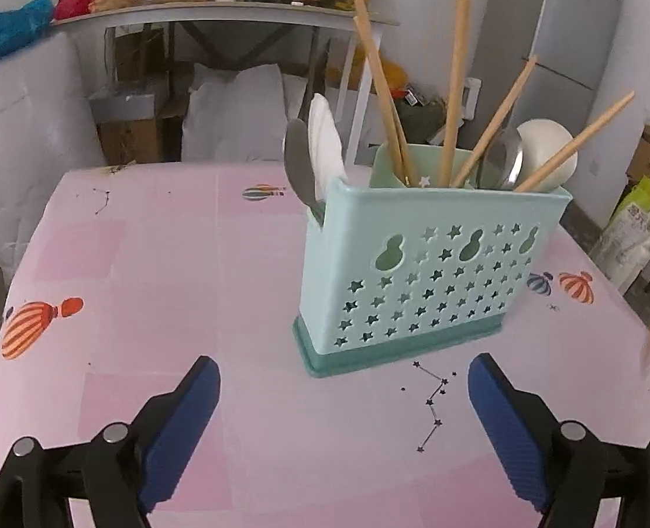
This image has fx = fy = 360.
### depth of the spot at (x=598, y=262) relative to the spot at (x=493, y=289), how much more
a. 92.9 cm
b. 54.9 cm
a. 92.9 cm

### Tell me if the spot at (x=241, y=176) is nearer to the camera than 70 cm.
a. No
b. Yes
b. Yes

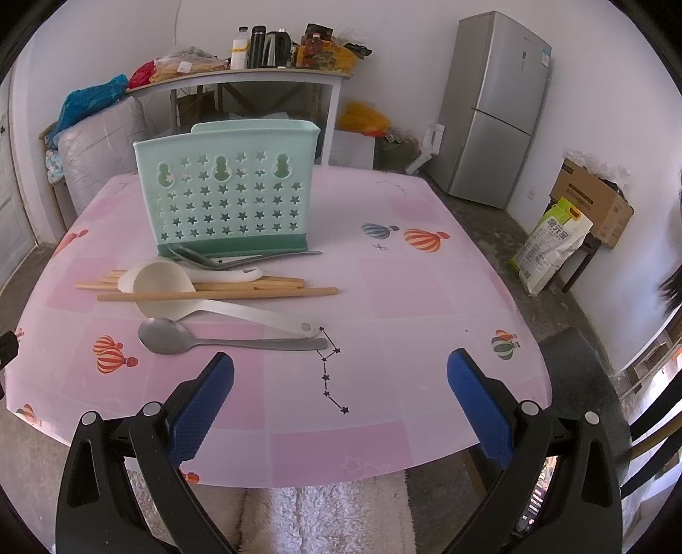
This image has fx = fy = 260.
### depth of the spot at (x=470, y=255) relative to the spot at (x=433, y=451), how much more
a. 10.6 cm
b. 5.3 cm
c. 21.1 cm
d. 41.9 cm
c. 21.1 cm

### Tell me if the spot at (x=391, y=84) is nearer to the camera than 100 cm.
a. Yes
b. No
b. No

